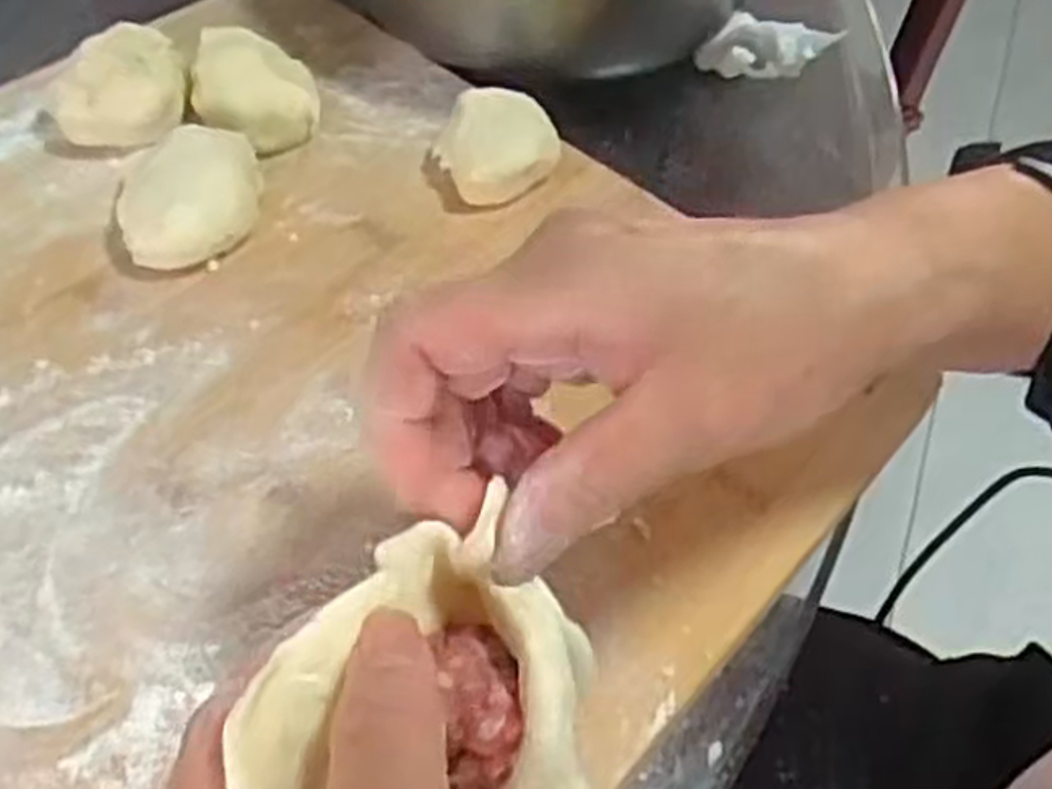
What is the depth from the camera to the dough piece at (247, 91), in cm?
42.8
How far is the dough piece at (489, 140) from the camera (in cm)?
42.3
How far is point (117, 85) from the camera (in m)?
0.402
